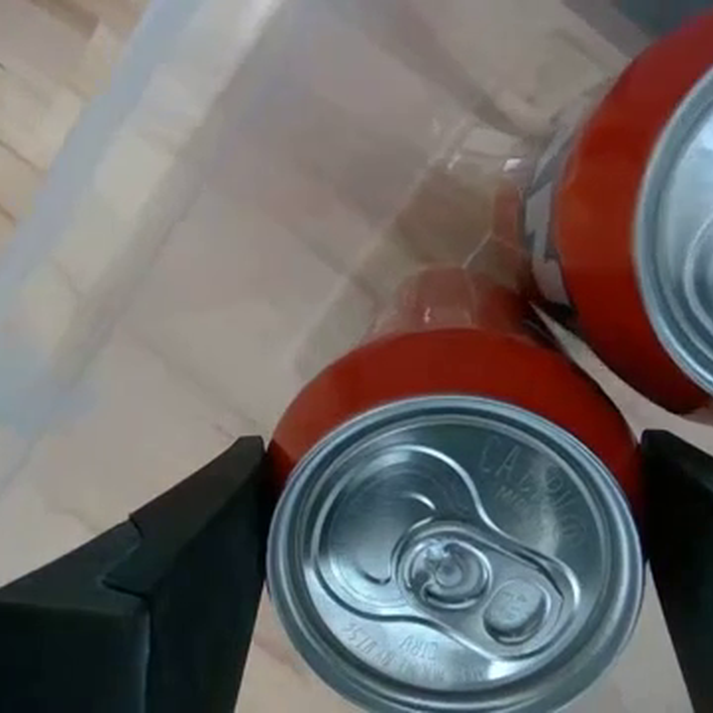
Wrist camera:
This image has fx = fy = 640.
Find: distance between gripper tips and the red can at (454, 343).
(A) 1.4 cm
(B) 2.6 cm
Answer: (B)
